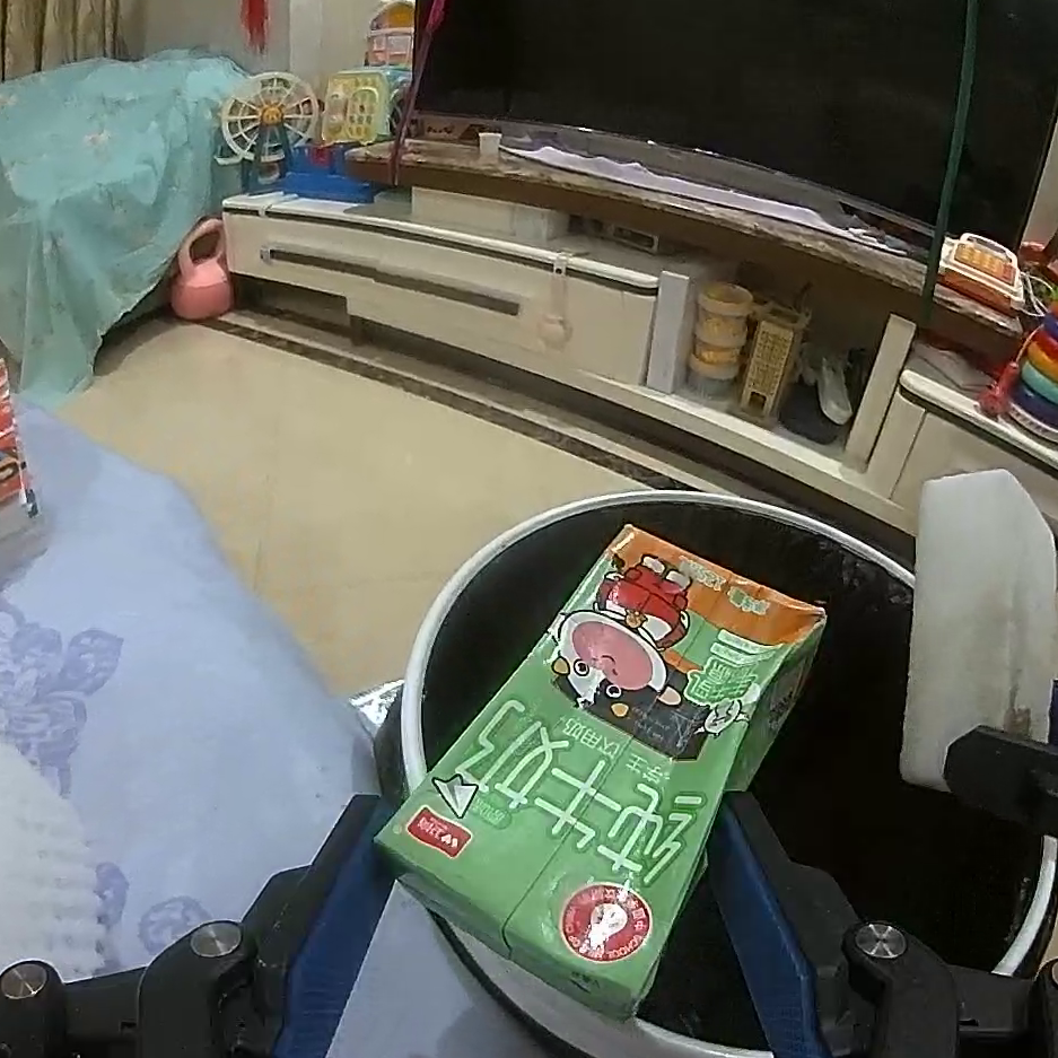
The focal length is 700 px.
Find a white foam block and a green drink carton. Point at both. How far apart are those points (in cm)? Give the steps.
White foam block: at (984, 599), depth ~ 14.2 cm
Green drink carton: at (557, 833), depth ~ 10.2 cm
Difference across the image ~ 10.9 cm
Depth difference = 14.2 - 10.2 = 4.0 cm
Straight-line distance = sqrt(difference across the image**2 + depth difference**2) = sqrt(10.9**2 + 4.0**2) = 11.6 cm
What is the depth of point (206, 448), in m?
1.147
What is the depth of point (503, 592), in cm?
21.5
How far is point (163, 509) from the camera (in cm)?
26.4
